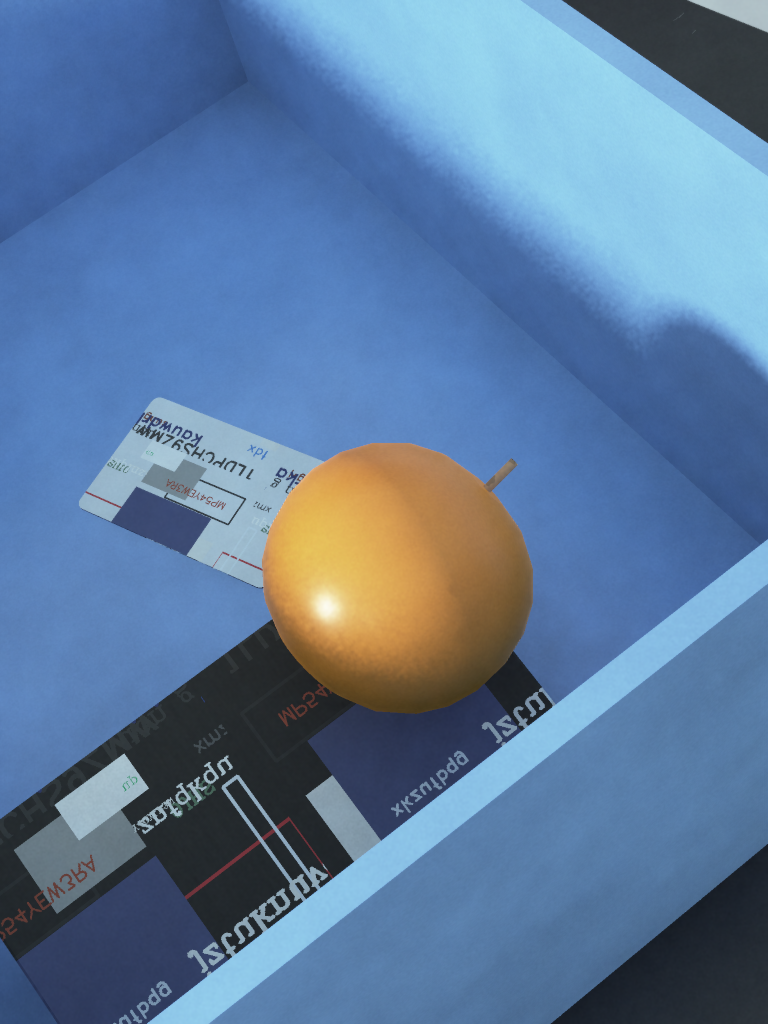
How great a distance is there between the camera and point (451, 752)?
0.400 meters

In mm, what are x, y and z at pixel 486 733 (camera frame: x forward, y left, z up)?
(402, -29, -62)

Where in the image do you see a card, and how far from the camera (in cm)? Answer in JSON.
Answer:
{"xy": [198, 487], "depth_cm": 52.1}

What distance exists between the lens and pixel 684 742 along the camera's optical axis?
30.9 cm

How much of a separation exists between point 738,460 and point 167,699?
18.7cm

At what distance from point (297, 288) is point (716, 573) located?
0.205 meters

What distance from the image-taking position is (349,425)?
523 millimetres

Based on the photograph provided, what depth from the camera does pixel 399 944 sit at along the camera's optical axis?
285 millimetres

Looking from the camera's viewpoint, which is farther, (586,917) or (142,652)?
(142,652)

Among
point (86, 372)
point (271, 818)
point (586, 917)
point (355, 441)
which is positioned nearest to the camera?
point (586, 917)

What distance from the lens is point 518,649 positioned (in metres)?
0.463

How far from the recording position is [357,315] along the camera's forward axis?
55.0 cm

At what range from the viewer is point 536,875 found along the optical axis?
1.011 ft

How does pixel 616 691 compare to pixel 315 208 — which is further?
pixel 315 208

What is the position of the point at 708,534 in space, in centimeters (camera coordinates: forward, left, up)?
(47.1, -10.7, -0.7)

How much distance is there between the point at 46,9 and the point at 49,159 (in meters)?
0.066

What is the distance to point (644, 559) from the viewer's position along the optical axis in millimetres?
471

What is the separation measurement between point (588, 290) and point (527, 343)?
72mm
